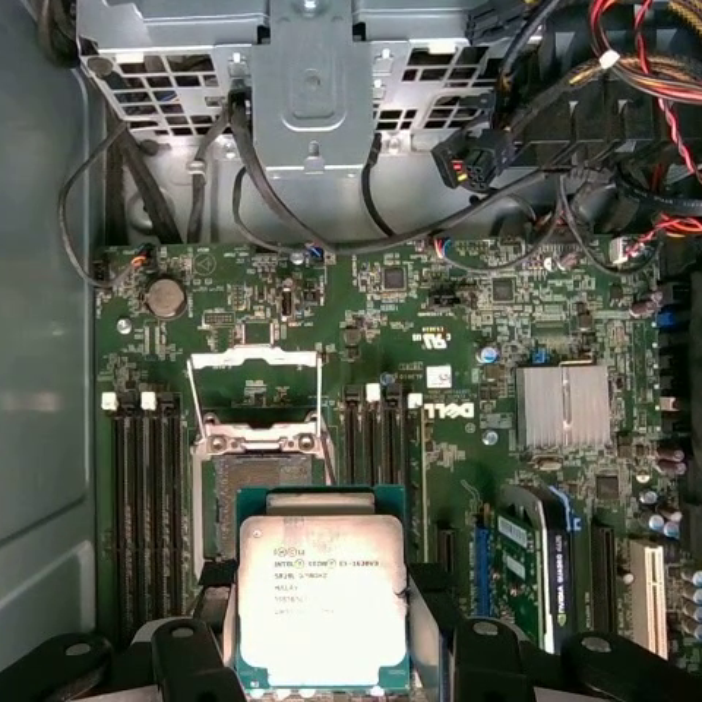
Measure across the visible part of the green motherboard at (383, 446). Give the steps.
Physical span: about 29.9 cm
Endpoints: (97, 446), (657, 446)
Span in pixels = 657 - 97 = 560 px
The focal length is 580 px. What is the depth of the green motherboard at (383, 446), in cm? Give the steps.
Distance = focal length * physical span / span in pixels = 580 * 29.9 / 560 = 31.0 cm
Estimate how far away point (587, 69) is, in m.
0.23
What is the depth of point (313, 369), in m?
0.31
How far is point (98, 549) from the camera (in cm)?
30.8
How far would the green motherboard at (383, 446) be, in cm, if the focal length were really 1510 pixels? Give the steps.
Distance = focal length * physical span / span in pixels = 1510 * 29.9 / 560 = 80.6 cm
